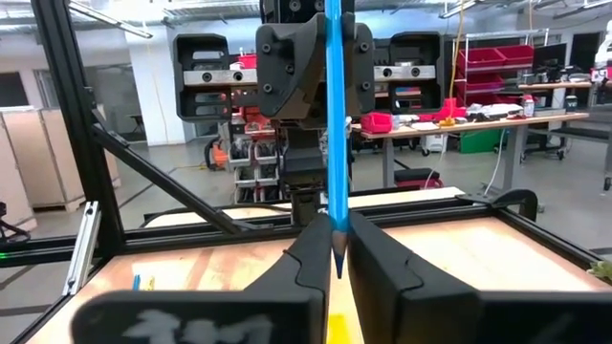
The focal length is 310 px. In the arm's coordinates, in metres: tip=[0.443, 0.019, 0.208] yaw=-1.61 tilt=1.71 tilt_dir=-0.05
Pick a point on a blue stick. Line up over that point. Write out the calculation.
Blue stick: at (337, 108)
Where the gripper would land: (337, 225)
Error right in the image ~ 0.004 m
Error up in the image ~ 0.009 m
Image right, in the arm's axes = (cos(yaw), sin(yaw)) = (cos(-1.61), sin(-1.61)) = (-0.039, -0.999)
Image up, in the arm's axes = (-sin(yaw), cos(yaw)) = (0.999, -0.039)
Move = error right * image right + error up * image up = 0.004 * (-0.039, -0.999) + 0.009 * (0.999, -0.039) = (0.009, -0.004) m
Goal = tip + move = (0.443, 0.019) + (0.009, -0.004) = (0.452, 0.015) m
Distance to move = sqrt(0.009**2 + (-0.004)**2) = 0.010 m
Already lined up (within 0.02 m)? 0.010 < 0.02, so yes
